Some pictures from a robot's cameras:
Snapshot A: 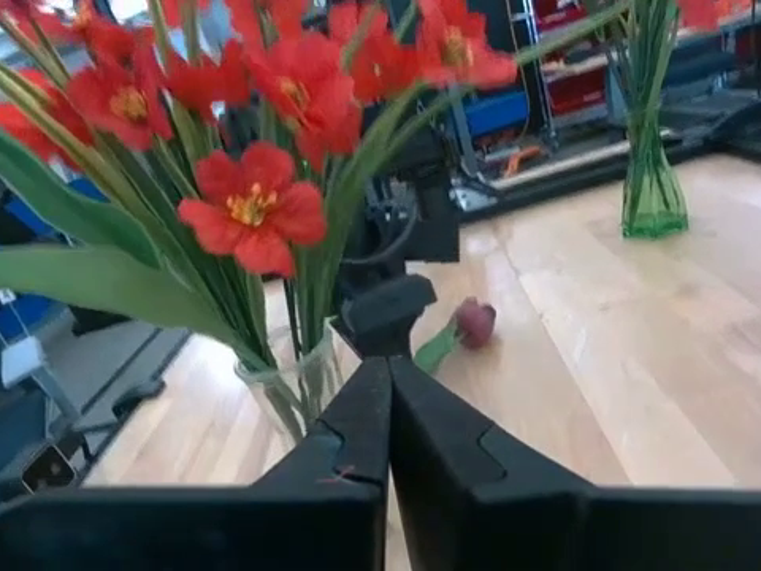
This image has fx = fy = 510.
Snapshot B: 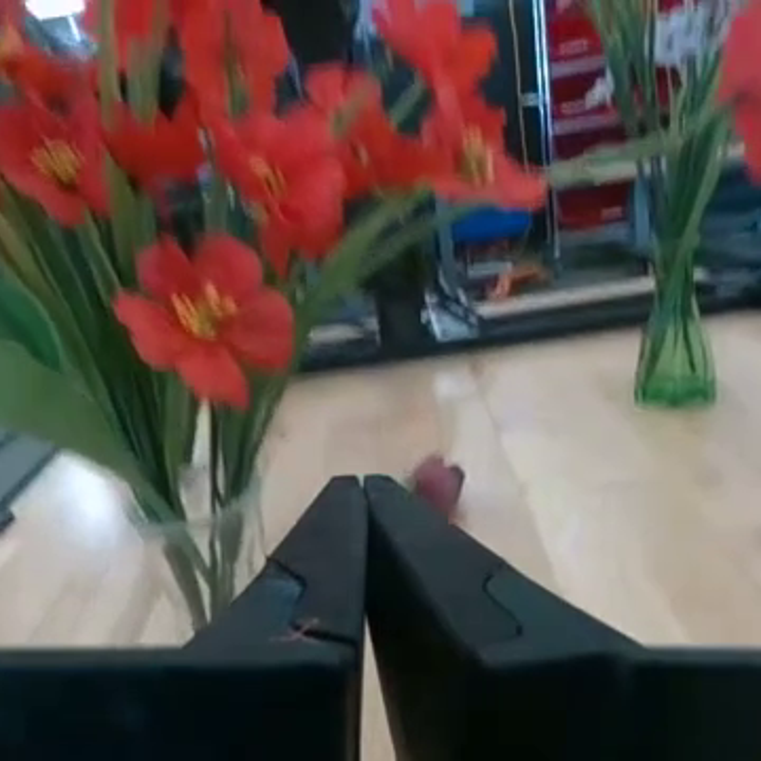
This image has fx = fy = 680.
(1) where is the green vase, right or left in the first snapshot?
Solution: right
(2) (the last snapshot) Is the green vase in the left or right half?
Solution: right
